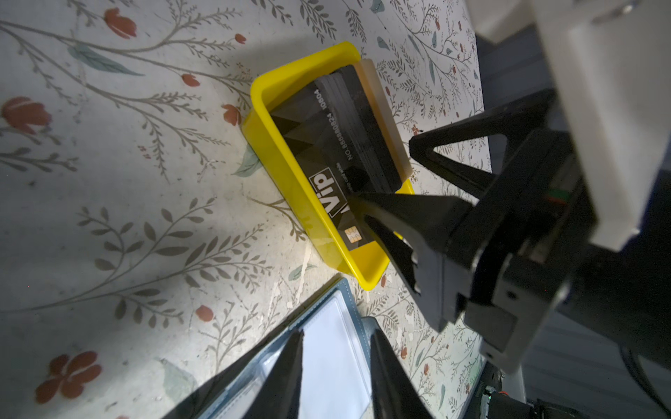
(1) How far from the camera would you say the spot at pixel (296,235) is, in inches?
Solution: In this image, the depth of the spot at pixel (296,235) is roughly 6.5 in.
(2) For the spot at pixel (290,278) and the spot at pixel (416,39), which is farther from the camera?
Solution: Given the spot at pixel (290,278) and the spot at pixel (416,39), the farther one from the lens is the spot at pixel (416,39).
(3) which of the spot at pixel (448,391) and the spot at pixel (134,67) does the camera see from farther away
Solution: Of the spot at pixel (448,391) and the spot at pixel (134,67), the camera is farther from the spot at pixel (448,391).
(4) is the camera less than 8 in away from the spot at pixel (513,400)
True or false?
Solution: False.
